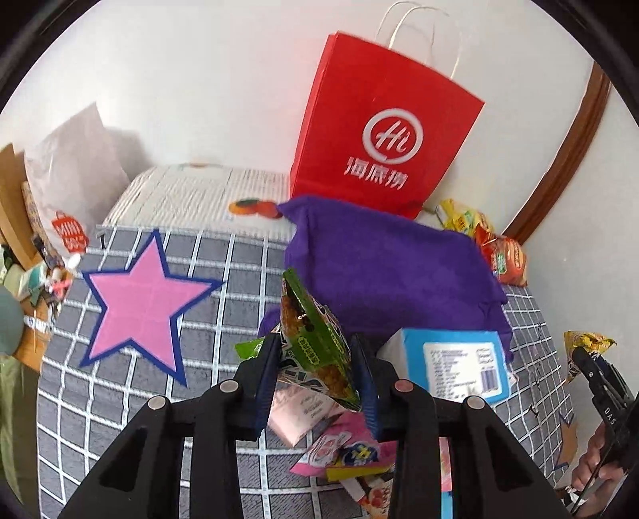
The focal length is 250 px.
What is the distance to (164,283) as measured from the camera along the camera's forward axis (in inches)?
9.17

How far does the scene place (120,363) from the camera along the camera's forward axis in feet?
0.551

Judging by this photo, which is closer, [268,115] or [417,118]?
[417,118]

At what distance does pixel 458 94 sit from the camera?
214 mm

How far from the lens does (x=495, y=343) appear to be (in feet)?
0.749

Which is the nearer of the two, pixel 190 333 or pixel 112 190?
pixel 190 333

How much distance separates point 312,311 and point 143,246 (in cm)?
26.0

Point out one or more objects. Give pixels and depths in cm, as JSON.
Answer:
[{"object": "red paper bag", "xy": [383, 132], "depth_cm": 27.2}, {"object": "purple cloth-lined tray", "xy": [391, 264], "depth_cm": 34.2}, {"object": "pink star", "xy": [144, 300], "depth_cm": 21.5}, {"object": "green snack bag", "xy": [310, 335], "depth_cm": 10.0}]

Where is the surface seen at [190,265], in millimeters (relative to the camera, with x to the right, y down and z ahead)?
(-143, -13, 256)

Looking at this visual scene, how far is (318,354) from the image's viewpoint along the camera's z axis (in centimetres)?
9.9

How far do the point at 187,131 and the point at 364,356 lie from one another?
1.477 feet

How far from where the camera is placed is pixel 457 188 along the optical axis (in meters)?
0.486

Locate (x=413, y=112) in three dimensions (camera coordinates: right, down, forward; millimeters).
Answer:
(126, -212, 244)

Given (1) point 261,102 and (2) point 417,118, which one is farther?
(1) point 261,102

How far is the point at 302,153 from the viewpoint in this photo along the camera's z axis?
0.993 feet

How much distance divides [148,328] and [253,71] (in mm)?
387

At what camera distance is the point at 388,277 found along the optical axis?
32.4 centimetres

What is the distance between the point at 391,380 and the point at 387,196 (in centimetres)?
33.9
